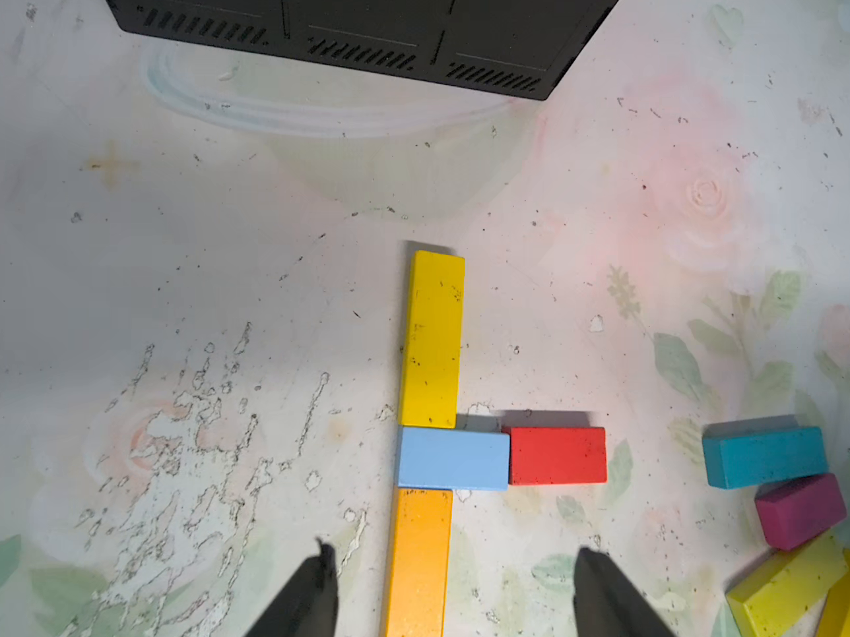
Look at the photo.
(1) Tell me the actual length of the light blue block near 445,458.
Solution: 5.9 centimeters
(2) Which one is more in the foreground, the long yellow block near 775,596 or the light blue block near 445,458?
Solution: the light blue block
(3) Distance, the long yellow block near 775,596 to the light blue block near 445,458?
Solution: 23.2 centimeters
